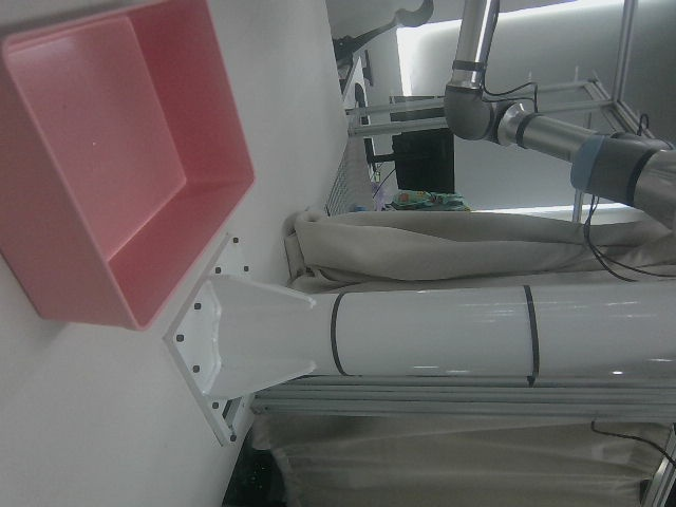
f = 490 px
> The spot at pixel (423,213) — depth?
(A) 23.3 inches (B) 43.2 inches (C) 80.3 inches (D) 12.5 inches
B
> What's the camera depth reading for the spot at pixel (49,473)?
(A) 29.8 inches (B) 9.7 inches (C) 52.3 inches (D) 17.0 inches
D
> I need to know: is the spot at pixel (129,450) nearer the camera than the spot at pixel (416,284) is?
(A) No (B) Yes
B
> the camera and the spot at pixel (283,165) more than 79 inches apart?
(A) Yes (B) No
B
> From the viewpoint of this shot, is the spot at pixel (588,273) under 78 inches away?
(A) No (B) Yes
B
> How far off is the spot at pixel (251,51) from whoever took this picture?
(A) 26.5 inches (B) 37.3 inches
B
> How far is the spot at pixel (49,473) located from the spot at pixel (416,284)?
(A) 53.2 inches (B) 29.1 inches
B
